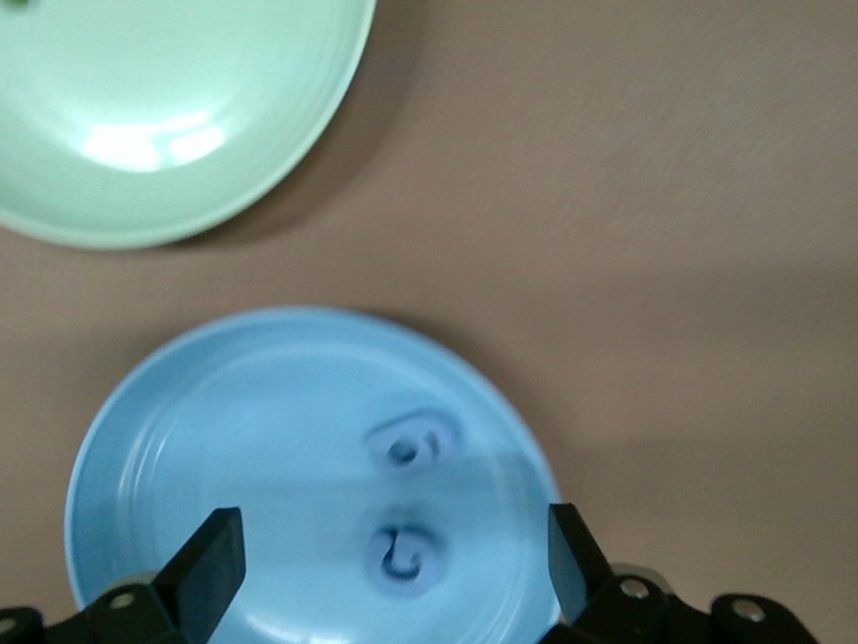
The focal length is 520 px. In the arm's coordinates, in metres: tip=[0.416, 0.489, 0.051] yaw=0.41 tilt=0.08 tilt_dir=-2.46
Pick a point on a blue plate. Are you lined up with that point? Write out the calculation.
Blue plate: pixel (176, 443)
Going straight down, the gripper lands at: (413, 455)
Gap right in the image ≈ -0.097 m
Gap up in the image ≈ 0.005 m
Image right, in the arm's axes = (cos(yaw), sin(yaw)) = (cos(0.41), sin(0.41)) = (0.917, 0.399)
Image up, in the arm's axes = (-sin(yaw), cos(yaw)) = (-0.399, 0.917)
Move = gap right × image right + gap up × image up = -0.097 × (0.917, 0.399) + 0.005 × (-0.399, 0.917) = (-0.091, -0.034) m
Target = tip + move = (0.416, 0.489) + (-0.091, -0.034) = (0.325, 0.455) m
Distance to move = √((-0.091)² + (-0.034)²) = 0.097 m
Lined up (within 0.02 m)? 0.097 ≥ 0.02, so no
